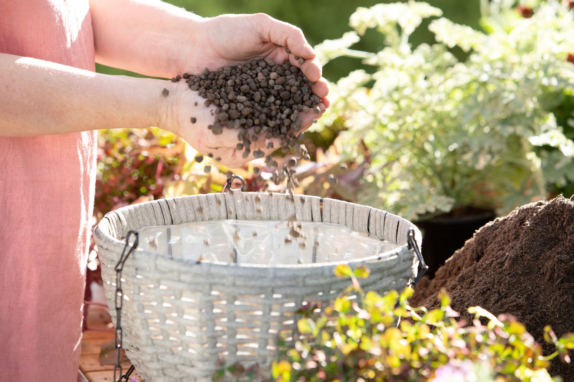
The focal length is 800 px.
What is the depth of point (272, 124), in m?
0.850
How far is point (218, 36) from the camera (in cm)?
91.9
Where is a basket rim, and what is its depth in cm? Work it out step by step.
Location: (119, 244)
Endpoints: (96, 230), (419, 244)
Size in the image = √((419 - 96)² + (244 - 230)²) = 323 px
True size ≈ 30.0 cm
Depth = focal length · true size / size in the image = 800 · 30.0 / 323 = 74.3 cm
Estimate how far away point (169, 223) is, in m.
0.891
